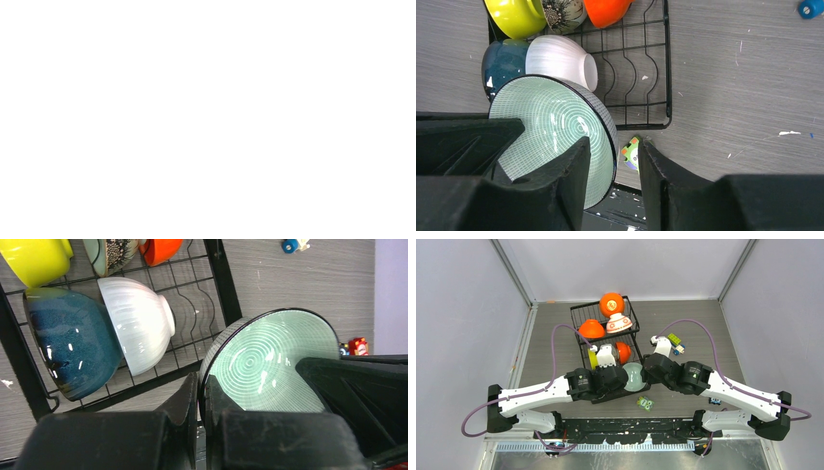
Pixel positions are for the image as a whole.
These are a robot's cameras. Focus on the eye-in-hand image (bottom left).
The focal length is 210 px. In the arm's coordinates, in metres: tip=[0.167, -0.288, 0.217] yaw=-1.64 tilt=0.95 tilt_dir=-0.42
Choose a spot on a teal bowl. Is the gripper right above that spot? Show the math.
Teal bowl: at (72, 350)
Spot straight below the gripper: (148, 366)
Offset right in the picture ≈ -0.088 m
Offset up in the picture ≈ 0.023 m
Picture right, in the arm's axes = (cos(yaw), sin(yaw)) = (cos(-1.64), sin(-1.64)) = (-0.069, -0.998)
Picture up, in the arm's axes = (-sin(yaw), cos(yaw)) = (0.998, -0.069)
Move = offset right * picture right + offset up * picture up = -0.088 * (-0.069, -0.998) + 0.023 * (0.998, -0.069) = (0.029, 0.086) m
New position = tip + move = (0.167, -0.288) + (0.029, 0.086) = (0.196, -0.202) m
Length of the move = sqrt(0.029^2 + 0.086^2) = 0.091 m
Lined up (within 0.02 m)? 0.091 >= 0.02, so no
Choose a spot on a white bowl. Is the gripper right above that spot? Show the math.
White bowl: at (140, 325)
Spot straight below the gripper: (148, 366)
Offset right in the picture ≈ -0.030 m
Offset up in the picture ≈ 0.047 m
Picture right, in the arm's axes = (cos(yaw), sin(yaw)) = (cos(-1.64), sin(-1.64)) = (-0.069, -0.998)
Picture up, in the arm's axes = (-sin(yaw), cos(yaw)) = (0.998, -0.069)
Move = offset right * picture right + offset up * picture up = -0.030 * (-0.069, -0.998) + 0.047 * (0.998, -0.069) = (0.049, 0.027) m
New position = tip + move = (0.167, -0.288) + (0.049, 0.027) = (0.216, -0.261) m
Length of the move = sqrt(0.049^2 + 0.027^2) = 0.056 m
Lined up (within 0.02 m)? 0.056 >= 0.02, so no
